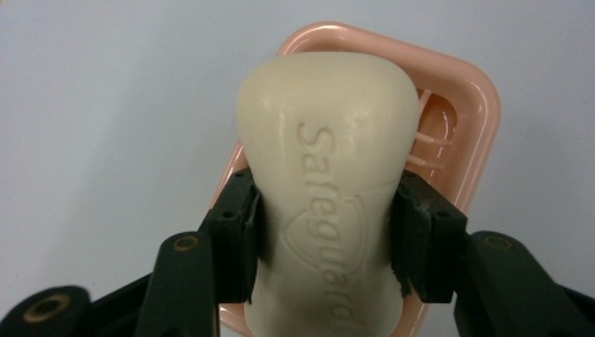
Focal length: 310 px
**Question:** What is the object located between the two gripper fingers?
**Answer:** It is a cream-coloured bar of soap.

**Question:** Work out which of point (423, 76) and point (390, 292) is closer to the camera.
**Answer:** Point (390, 292).

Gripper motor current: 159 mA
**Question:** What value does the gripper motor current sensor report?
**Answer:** The gripper motor current sensor reports 159 mA.

**Question:** Which is farther from the spot the photo was taken from, point (403, 322) or point (519, 190)?
**Answer:** Point (519, 190).

**Question:** I need the actual distance from the pink soap dish seen at (477, 120) to point (423, 76), not the on-screen one.
**Answer:** 2.6 cm.

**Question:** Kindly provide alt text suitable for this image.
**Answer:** A black robotic gripper holds a bar of Safeguard soap above a pink dish on a pale surface.

**Question:** How much distance separates the camera from the pink soap dish seen at (477, 120)?
**Answer:** 10.5 cm.

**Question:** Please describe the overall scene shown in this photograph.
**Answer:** A black gripper holds a cream-coloured bar of soap embossed with the word "Safeguard" between its two fingers. Beneath the bar is a pink soap dish with rounded corners. The dish rests on a plain, pale surface.

